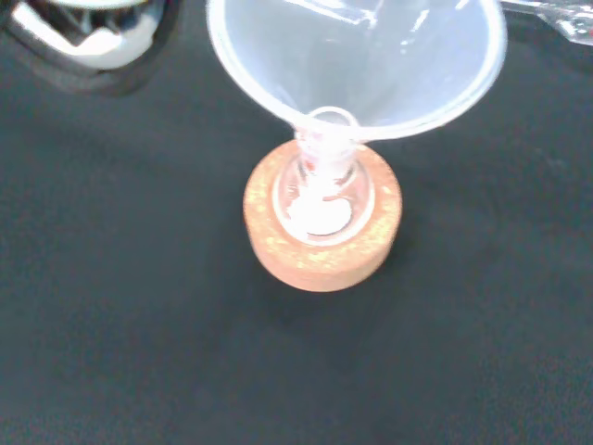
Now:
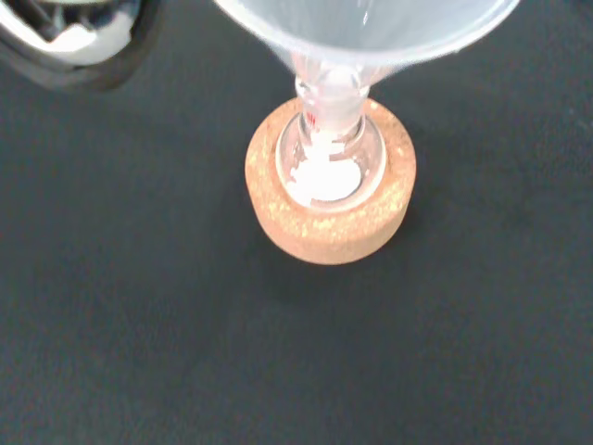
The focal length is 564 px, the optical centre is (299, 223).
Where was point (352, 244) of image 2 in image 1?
[343, 274]
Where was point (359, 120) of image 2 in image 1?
[351, 165]
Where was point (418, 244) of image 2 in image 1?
[403, 273]
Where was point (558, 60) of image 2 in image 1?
[527, 103]
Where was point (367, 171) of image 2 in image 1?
[357, 208]
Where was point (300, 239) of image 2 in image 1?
[295, 270]
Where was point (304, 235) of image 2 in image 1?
[299, 267]
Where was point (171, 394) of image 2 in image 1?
[177, 415]
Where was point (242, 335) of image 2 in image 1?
[242, 359]
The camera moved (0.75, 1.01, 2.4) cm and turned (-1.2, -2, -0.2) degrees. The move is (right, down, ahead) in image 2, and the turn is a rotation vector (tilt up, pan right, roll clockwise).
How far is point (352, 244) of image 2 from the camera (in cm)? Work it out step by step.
Match in image 1: (343, 274)
Lens distortion: small
With the camera's turn undone = (343, 274) rotated by (1.2, 2, 0.2) degrees = (363, 262)
Disparity in y = 262 - 244 = 18 px
Pixels from centre = 262 - 223 = 39 px
Depth = (focal length * move down - pixels from centre * move ahead) / disparity = (564 * 1.01 - 39 * 2.4) / 18 = (569.64 - 93.6) / 18 = 476.04 / 18 = 26.4 cm
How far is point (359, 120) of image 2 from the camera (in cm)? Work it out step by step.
Match in image 1: (351, 165)
Lens distortion: small
With the camera's turn undone = (351, 165) rotated by (1.2, 2, 0.2) degrees = (371, 153)
Disparity in y = 153 - 120 = 33 px
Pixels from centre = 153 - 223 = -70 px
Depth = (focal length * move down - pixels from centre * move ahead) / disparity = (564 * 1.01 - (-70) * 2.4) / 33 = (569.64 - (-168)) / 33 = 737.64 / 33 = 22.4 cm
